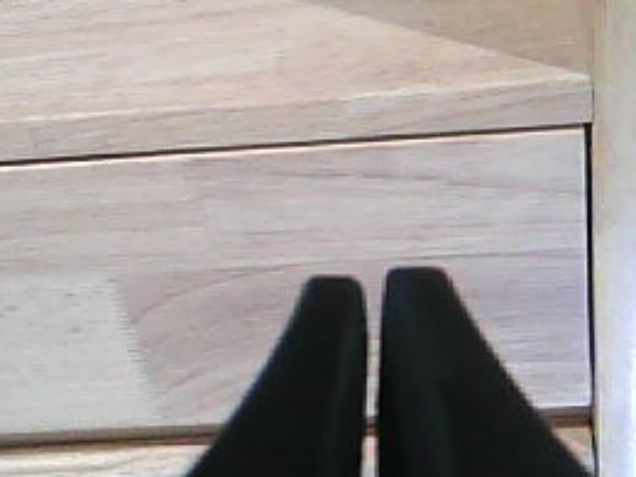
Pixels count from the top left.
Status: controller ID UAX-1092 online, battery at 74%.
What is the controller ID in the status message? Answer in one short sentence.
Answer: The controller ID is UAX-1092.
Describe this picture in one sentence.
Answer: Two dark gripper fingers are in front of a pale wooden panel that looks like a drawer front, with a wooden surface above it and an upright wooden piece on the right.
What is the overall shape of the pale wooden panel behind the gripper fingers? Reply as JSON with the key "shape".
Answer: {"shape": "rectangular"}
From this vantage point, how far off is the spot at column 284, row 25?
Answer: about 40.7 centimeters
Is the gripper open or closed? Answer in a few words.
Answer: Nearly closed, with a small gap
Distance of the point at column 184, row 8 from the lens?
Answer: about 42.4 centimeters
